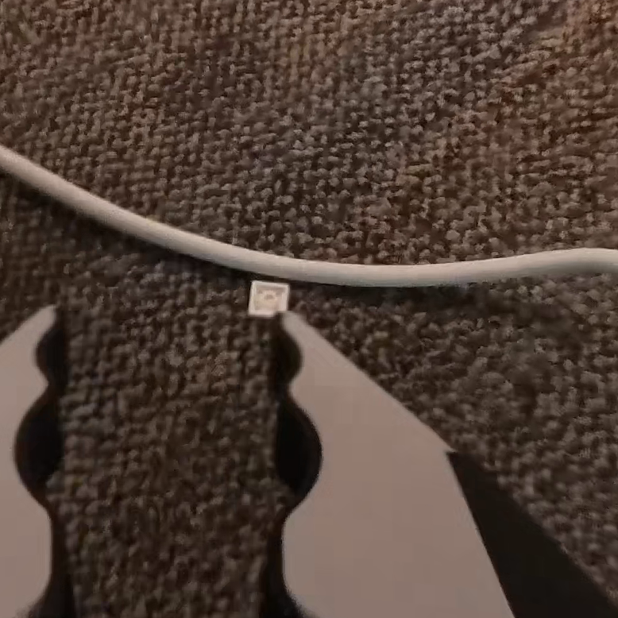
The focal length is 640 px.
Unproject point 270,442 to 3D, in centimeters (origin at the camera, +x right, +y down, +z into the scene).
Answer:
(-1.9, 5.6, 26.6)

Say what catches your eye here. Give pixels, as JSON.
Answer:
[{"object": "grey cable", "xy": [152, 225]}]

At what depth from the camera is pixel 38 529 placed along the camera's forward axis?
2.86 inches

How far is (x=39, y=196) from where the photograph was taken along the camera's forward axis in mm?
292

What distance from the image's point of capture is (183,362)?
0.272 m

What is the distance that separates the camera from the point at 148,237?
28.3cm

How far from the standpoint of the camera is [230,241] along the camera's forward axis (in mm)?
299

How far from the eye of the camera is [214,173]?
0.312 metres

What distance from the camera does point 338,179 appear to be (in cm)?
32.2

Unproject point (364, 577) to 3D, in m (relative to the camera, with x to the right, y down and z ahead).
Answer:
(0.006, 0.031, 0.074)

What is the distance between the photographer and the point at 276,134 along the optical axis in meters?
0.326
